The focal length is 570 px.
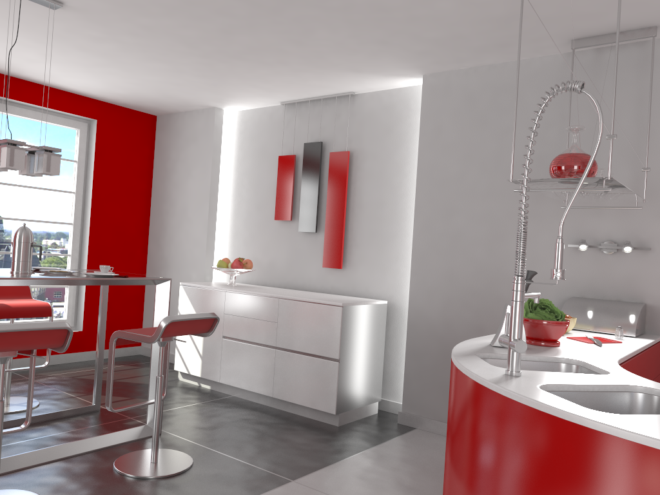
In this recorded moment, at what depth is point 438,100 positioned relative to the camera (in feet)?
13.7

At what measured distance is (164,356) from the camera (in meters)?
3.43

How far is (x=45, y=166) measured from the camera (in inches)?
128

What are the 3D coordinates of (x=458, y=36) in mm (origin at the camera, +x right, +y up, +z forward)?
(786, 1290, 3494)

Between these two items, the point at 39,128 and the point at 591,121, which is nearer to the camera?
the point at 591,121

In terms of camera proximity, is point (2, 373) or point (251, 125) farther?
point (251, 125)

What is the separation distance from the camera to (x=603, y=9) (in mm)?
3015

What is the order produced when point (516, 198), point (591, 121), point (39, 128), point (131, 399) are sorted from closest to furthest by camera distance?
1. point (591, 121)
2. point (516, 198)
3. point (131, 399)
4. point (39, 128)

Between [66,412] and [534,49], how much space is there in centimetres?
390

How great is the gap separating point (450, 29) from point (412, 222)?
1558mm

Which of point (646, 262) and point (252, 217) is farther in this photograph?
point (252, 217)

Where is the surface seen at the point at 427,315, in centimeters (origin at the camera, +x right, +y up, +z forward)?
(71, -49, 415)

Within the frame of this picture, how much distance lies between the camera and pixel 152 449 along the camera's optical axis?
3.15 metres

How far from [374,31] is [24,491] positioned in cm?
312

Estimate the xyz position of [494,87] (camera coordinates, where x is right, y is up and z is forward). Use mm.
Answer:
(1127, 1100, 3926)

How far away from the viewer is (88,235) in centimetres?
568

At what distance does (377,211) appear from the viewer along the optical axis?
4701 millimetres

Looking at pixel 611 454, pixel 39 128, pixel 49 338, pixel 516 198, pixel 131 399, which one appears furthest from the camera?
pixel 39 128

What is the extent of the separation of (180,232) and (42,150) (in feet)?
8.68

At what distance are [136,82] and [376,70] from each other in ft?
7.05

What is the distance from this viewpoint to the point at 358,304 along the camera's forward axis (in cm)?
420

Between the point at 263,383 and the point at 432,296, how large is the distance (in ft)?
4.85

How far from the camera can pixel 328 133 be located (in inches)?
199
